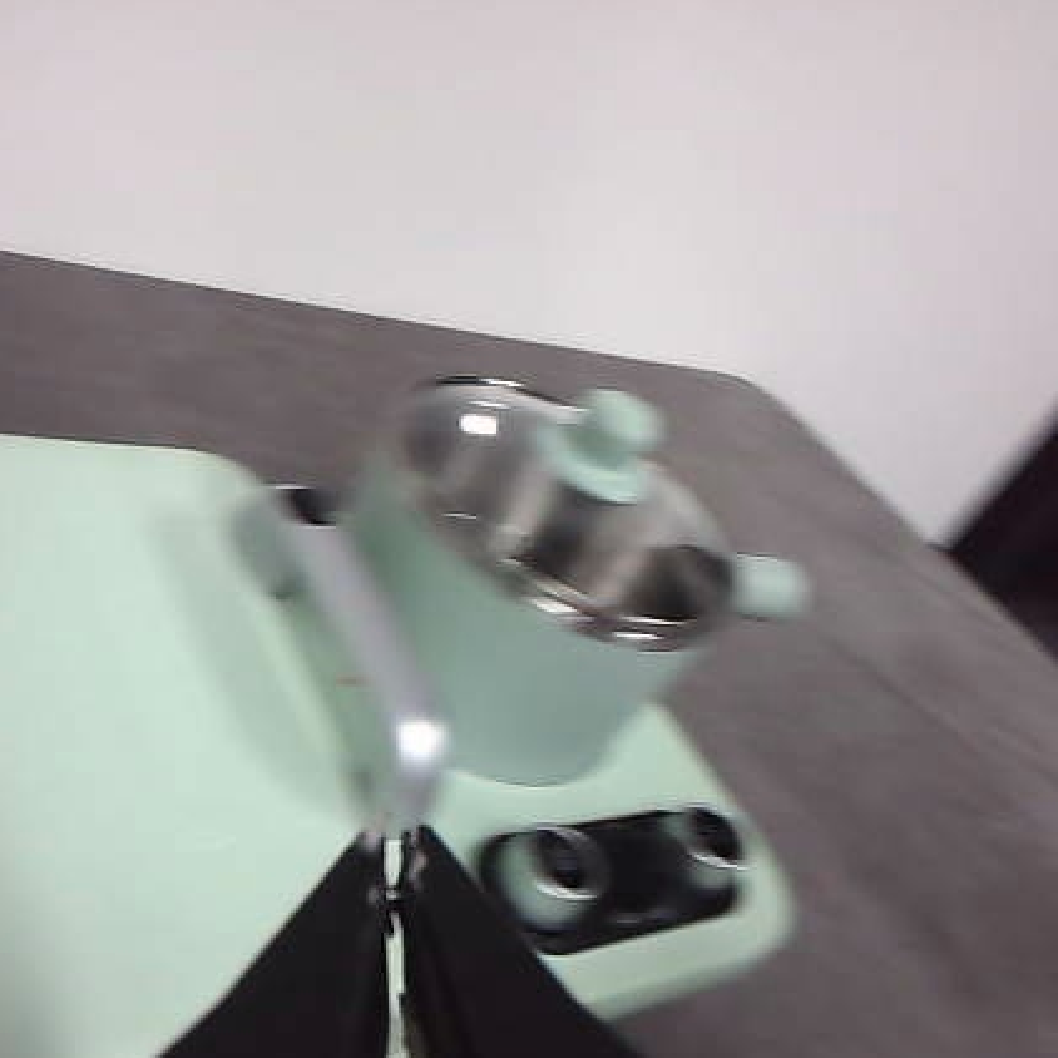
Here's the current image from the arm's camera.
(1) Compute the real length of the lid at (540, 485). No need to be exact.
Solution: Roughly 15 centimeters.
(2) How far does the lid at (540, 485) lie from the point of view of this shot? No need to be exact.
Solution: Roughly 45 centimeters.
